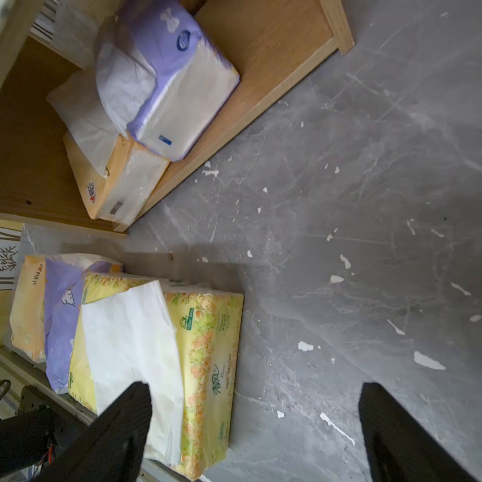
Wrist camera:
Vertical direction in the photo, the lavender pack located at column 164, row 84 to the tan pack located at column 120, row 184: down.
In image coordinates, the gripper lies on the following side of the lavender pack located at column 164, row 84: right.
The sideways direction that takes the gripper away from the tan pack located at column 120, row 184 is right.
